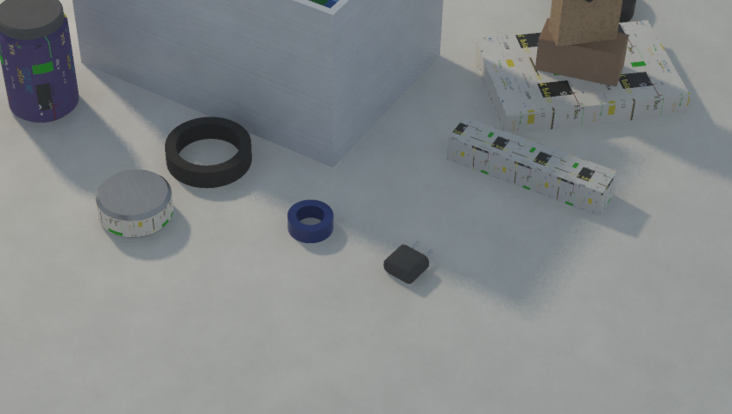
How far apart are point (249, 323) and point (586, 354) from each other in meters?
0.355

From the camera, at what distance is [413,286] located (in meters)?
1.605

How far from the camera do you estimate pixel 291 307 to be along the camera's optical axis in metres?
1.580

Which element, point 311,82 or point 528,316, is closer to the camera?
point 528,316

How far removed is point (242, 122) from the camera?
1.787 m

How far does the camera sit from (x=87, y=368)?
4.962ft

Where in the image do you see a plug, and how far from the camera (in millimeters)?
(407,263), 1603 millimeters

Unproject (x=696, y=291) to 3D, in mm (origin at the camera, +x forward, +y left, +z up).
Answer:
(1607, -359, -92)

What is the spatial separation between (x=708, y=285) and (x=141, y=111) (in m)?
0.712

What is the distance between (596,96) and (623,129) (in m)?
0.053

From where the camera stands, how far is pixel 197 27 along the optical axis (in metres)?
1.728

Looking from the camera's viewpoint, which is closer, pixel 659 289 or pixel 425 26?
pixel 659 289

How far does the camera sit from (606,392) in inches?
59.08

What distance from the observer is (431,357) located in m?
1.531

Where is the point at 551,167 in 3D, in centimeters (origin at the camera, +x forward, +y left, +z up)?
(169.7, -21.3, 4.5)

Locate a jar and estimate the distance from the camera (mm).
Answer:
(37, 59), 1728 mm

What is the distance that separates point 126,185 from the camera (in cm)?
166.6

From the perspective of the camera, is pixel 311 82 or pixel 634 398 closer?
pixel 634 398

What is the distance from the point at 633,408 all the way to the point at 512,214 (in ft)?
0.989
